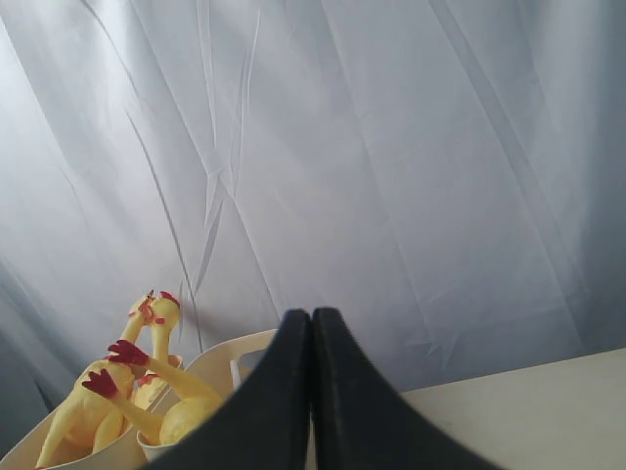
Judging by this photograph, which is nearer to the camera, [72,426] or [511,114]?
[72,426]

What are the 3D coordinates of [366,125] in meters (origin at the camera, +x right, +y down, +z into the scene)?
(0.087, -0.141, 0.766)

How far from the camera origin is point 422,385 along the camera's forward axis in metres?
0.86

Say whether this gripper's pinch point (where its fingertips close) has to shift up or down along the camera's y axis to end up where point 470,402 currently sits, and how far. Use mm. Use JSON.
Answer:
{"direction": "down", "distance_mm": 223}

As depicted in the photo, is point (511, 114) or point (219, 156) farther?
point (219, 156)

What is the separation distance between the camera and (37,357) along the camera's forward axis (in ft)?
3.56

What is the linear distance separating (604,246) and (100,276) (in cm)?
86.8

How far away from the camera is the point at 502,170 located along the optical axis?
2.474 ft

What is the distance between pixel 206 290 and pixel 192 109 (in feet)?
1.05

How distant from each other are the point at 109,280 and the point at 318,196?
43.3cm

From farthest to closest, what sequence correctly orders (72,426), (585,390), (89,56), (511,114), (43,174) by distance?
(43,174)
(89,56)
(511,114)
(72,426)
(585,390)

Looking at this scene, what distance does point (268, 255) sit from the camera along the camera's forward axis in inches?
33.21

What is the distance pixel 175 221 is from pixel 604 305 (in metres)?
0.72

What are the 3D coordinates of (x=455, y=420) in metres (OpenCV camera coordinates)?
(0.186, 0.267, 0.630)

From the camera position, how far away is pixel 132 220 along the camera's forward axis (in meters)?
0.87

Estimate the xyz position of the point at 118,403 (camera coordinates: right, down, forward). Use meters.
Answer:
(-0.208, 0.205, 0.526)

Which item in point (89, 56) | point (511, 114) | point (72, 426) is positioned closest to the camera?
point (72, 426)

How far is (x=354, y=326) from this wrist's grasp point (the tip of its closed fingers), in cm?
75.8

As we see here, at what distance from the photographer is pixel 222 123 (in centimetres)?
79.7

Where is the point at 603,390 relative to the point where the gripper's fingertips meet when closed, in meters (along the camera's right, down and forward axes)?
(0.361, 0.185, 0.482)

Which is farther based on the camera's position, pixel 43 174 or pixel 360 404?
pixel 43 174

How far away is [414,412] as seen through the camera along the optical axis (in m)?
0.07

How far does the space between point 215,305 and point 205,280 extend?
5.0 centimetres

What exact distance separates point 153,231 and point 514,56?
0.65m

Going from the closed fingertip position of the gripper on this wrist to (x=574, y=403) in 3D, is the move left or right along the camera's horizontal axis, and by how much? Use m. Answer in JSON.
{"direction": "right", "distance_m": 0.321}

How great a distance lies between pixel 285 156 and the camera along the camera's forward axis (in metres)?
0.80

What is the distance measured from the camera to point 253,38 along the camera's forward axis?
75.6 centimetres
